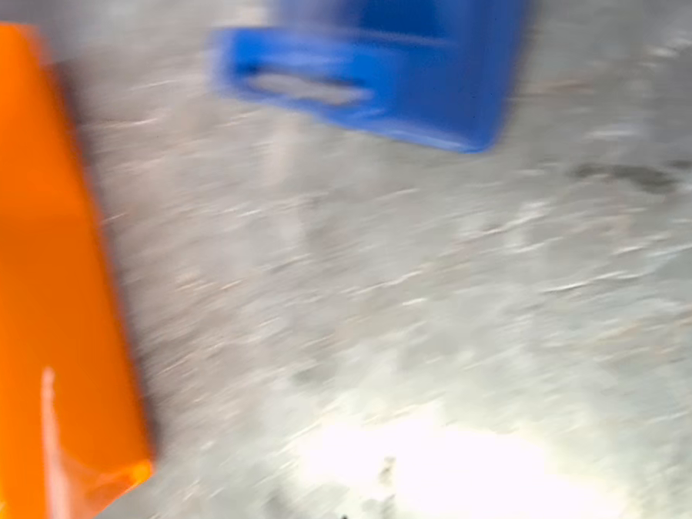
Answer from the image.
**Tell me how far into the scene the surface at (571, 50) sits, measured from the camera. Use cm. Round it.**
The camera is 14 centimetres from the surface at (571, 50).

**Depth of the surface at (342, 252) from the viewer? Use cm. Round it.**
Depth: 19 centimetres.

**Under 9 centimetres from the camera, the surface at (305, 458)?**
no

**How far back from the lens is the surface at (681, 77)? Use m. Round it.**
The surface at (681, 77) sits about 0.13 metres away.

